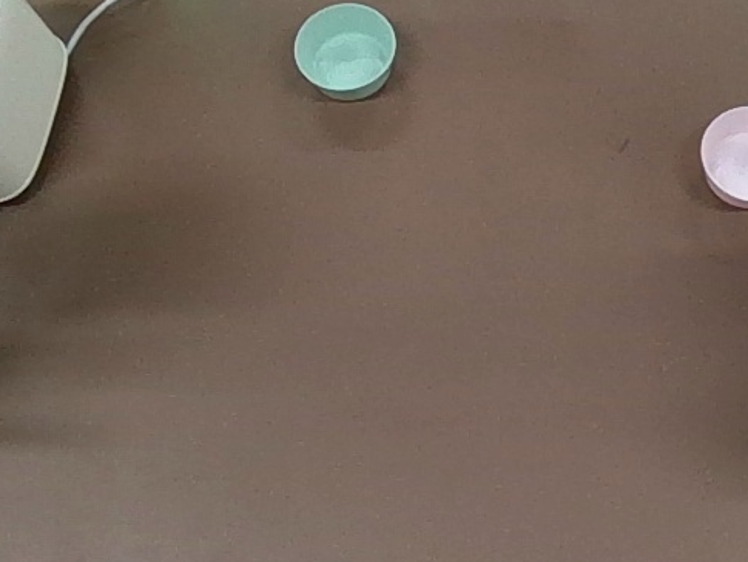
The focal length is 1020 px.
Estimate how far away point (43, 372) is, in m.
1.119
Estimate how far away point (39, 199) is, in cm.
119.2
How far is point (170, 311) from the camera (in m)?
1.144
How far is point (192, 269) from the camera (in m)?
1.161
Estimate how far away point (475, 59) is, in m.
1.239
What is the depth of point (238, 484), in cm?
107.1
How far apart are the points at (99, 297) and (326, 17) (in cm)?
42.6
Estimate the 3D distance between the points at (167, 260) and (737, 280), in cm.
64.9
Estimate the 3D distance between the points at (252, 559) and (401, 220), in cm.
40.5
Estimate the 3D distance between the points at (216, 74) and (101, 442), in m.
0.461
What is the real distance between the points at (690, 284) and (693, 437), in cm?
17.3
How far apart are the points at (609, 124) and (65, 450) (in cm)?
71.0
